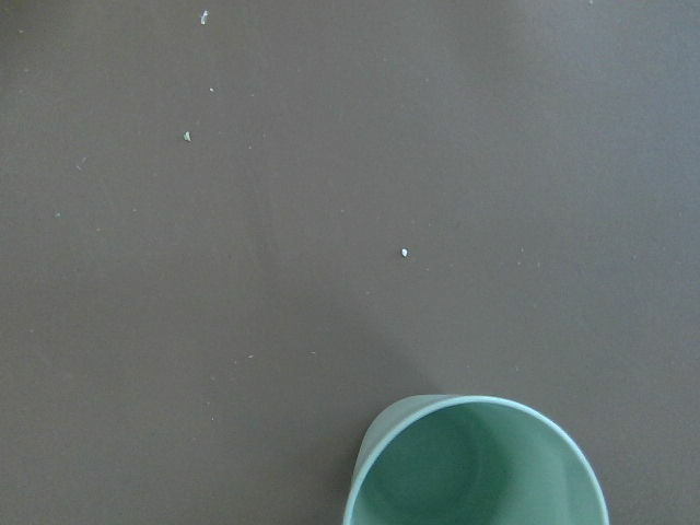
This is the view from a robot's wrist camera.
Input: Give me the range from the camera to the spot at pixel (691, 90). Use cm. Round it. Return JSON.
Output: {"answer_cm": 25}
Input: Is it the spot at pixel (504, 404) or the spot at pixel (417, 23) that's farther from the camera? Return JSON.
Output: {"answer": "spot at pixel (417, 23)"}
Input: Is the spot at pixel (385, 264) less than 30 cm away from where the picture was taken? Return JSON.
Output: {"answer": true}
Input: Estimate the camera's range to the spot at pixel (34, 395). Use cm. Round it. Return JSON.
Output: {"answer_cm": 22}
Input: Let me know the depth of the spot at pixel (8, 288). Use cm. Round it. Return JSON.
Output: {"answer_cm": 22}
Input: So how far away from us is the spot at pixel (228, 183) in this picture, in cm? Round it. Return JSON.
Output: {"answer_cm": 23}
Input: dist the spot at pixel (228, 183) to the spot at pixel (385, 264), in cm? Round it. Return JSON.
Output: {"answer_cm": 8}
Input: Between the spot at pixel (417, 23) and the spot at pixel (34, 395), how far is it, in cm? Round it. Return JSON.
Output: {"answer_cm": 24}
